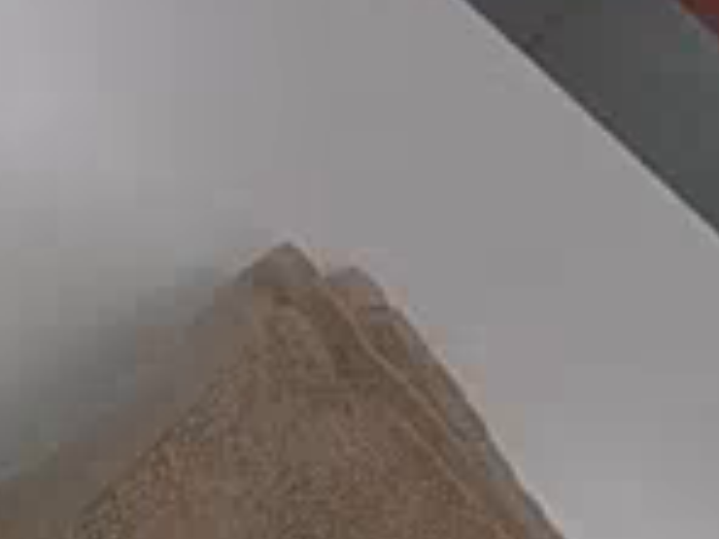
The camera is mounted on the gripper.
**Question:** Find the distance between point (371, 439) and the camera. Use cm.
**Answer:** 28.0 centimetres from the camera.

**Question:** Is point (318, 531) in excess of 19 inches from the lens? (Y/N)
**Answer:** N.

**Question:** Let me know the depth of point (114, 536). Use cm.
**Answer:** That's 23.0 centimetres.

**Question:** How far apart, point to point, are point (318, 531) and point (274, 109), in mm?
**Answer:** Just about 135 millimetres.

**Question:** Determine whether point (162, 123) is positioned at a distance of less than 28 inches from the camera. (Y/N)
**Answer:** Y.

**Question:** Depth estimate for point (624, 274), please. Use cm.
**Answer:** Around 37.2 centimetres.

